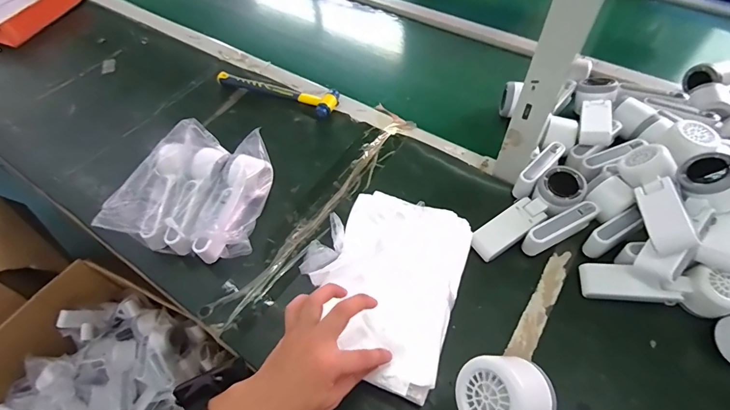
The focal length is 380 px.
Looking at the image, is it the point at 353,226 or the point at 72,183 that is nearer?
the point at 353,226

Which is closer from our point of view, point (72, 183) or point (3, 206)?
point (72, 183)

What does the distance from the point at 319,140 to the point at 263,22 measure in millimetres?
1879

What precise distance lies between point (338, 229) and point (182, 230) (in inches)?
8.47

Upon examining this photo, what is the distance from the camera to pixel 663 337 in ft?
1.489

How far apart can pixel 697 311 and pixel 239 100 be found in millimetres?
759

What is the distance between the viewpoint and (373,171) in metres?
0.600

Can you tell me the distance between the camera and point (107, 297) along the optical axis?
0.961 meters

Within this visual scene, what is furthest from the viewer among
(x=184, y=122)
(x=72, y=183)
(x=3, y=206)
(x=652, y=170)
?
(x=3, y=206)

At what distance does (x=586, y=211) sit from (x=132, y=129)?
29.71 inches

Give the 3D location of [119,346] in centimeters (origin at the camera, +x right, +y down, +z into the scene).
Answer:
(-55.4, 31.8, 86.5)

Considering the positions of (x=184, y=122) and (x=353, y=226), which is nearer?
(x=353, y=226)

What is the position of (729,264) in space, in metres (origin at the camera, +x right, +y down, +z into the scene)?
(0.398, 0.065, 0.419)

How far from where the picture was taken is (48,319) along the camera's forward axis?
34.33 inches

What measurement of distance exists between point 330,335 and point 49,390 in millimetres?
792

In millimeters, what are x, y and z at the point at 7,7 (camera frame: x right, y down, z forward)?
(-784, -432, 843)

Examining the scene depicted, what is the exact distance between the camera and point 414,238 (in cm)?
48.7

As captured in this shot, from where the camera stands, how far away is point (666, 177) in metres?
0.461

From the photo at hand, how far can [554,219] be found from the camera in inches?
19.46

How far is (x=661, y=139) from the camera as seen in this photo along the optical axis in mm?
528

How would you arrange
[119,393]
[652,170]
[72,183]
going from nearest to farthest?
1. [652,170]
2. [72,183]
3. [119,393]

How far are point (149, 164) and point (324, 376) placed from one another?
0.403 m

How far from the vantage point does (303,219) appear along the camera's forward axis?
1.873ft
